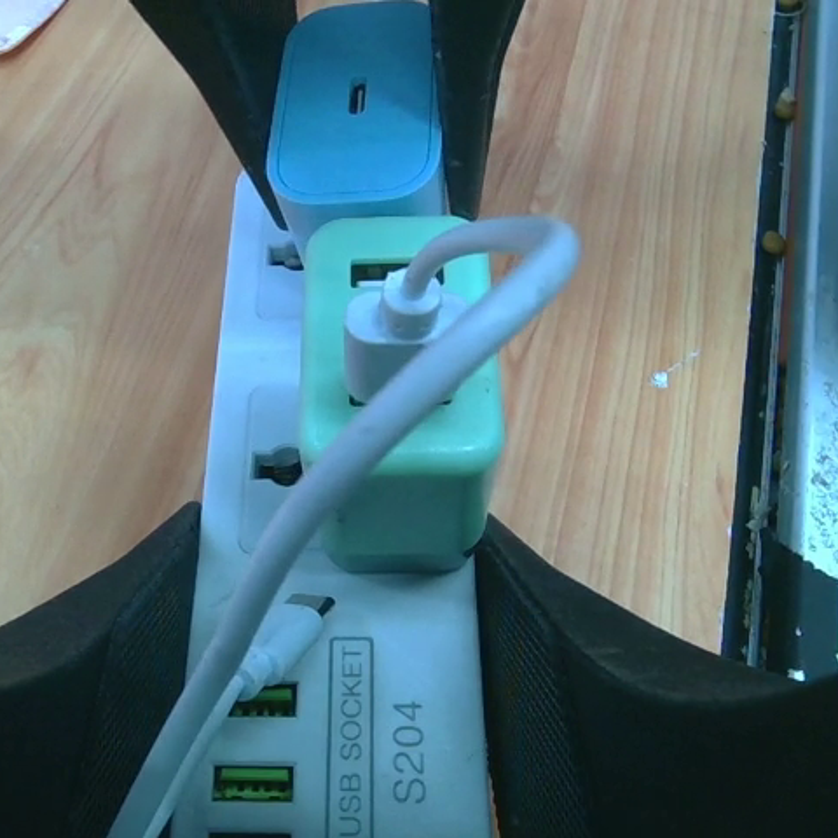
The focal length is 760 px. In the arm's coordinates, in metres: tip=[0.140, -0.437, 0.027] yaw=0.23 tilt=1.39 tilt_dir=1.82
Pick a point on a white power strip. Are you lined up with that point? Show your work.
White power strip: at (381, 742)
Spot straight below the gripper: (343, 520)
Offset right in the image ~ 0.007 m
Offset up in the image ~ -0.043 m
Image right, in the arm's axes = (cos(yaw), sin(yaw)) = (cos(0.23), sin(0.23)) = (0.974, 0.228)
Image up, in the arm's axes = (-sin(yaw), cos(yaw)) = (-0.228, 0.974)
Move = offset right * image right + offset up * image up = 0.007 * (0.974, 0.228) + (-0.043) * (-0.228, 0.974) = (0.017, -0.040) m
New position = tip + move = (0.140, -0.437) + (0.017, -0.040) = (0.157, -0.477) m
Length of the move = sqrt(0.017**2 + (-0.040)**2) = 0.043 m
Lined up (within 0.02 m)? 0.043 >= 0.02, so no
